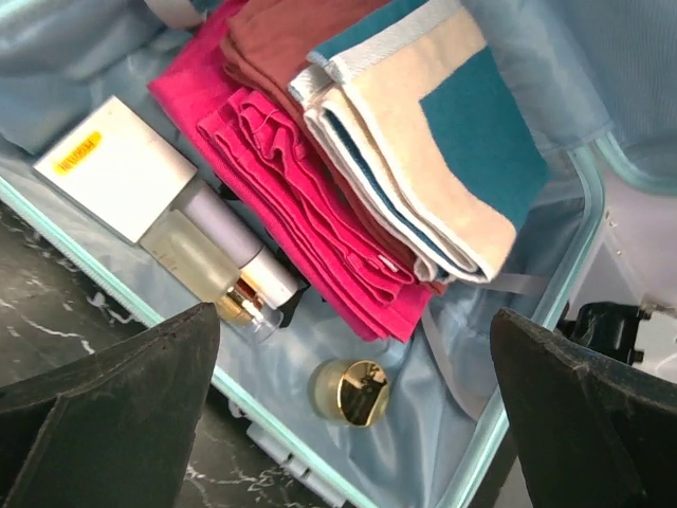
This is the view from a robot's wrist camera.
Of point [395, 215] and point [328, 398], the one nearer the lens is point [395, 215].
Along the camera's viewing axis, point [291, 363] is 40.1 centimeters out.
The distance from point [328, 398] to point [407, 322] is 10.1 centimeters.
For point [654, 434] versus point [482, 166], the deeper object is point [482, 166].
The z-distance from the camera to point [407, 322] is 35.3 centimeters.
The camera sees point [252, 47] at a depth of 30.0 centimeters.
